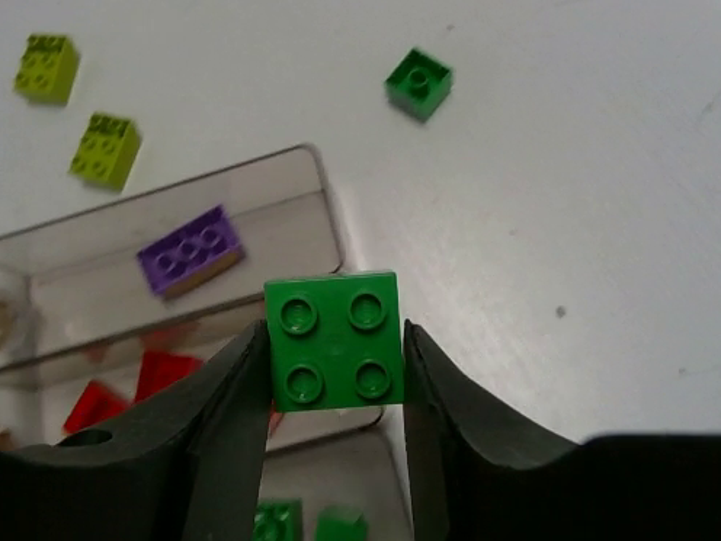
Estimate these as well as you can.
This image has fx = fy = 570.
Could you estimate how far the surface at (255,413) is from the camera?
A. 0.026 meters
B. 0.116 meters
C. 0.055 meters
B. 0.116 meters
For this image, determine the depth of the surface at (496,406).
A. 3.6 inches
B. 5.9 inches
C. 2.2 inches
A. 3.6 inches
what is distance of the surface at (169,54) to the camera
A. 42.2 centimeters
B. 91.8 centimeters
A. 42.2 centimeters
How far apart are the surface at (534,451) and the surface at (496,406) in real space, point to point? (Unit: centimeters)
2.1 centimeters
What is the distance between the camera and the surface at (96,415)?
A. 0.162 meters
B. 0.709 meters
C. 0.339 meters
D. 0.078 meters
C. 0.339 meters
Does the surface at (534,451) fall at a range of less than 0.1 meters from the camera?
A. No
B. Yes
B. Yes
